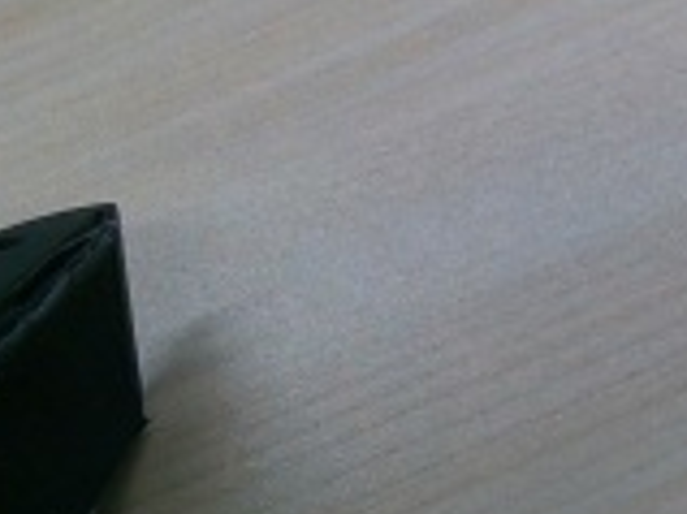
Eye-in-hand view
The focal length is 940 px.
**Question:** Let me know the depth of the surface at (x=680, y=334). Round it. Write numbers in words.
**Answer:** Ten centimetres.

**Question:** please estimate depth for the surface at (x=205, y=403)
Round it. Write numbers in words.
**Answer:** Ten centimetres.

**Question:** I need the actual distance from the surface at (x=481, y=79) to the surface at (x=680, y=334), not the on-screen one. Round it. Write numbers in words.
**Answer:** Four centimetres.

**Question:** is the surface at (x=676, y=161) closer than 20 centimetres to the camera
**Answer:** Yes.

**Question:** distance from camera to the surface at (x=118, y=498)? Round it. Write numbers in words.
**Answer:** Ten centimetres.

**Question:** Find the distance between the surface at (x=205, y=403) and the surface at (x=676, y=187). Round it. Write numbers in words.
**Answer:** Six centimetres.

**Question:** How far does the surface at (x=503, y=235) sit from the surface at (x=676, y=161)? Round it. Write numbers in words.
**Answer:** Two centimetres.

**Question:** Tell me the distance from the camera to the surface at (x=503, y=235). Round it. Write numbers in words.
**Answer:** Eleven centimetres.

